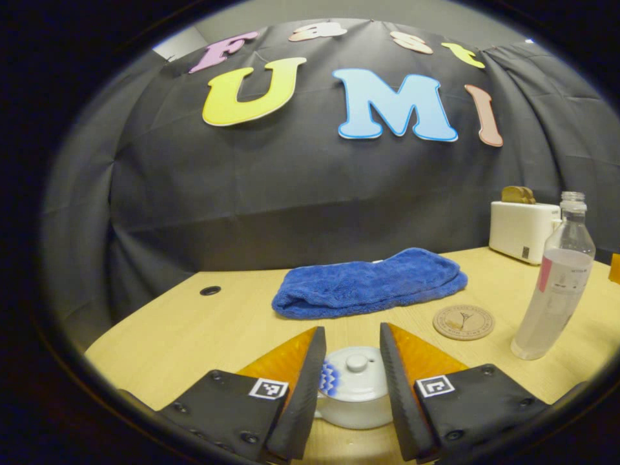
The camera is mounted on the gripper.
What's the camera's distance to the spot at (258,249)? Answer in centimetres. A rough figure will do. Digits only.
58
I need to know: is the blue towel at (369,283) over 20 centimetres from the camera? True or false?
true
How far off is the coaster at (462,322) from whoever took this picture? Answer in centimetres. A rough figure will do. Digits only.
21
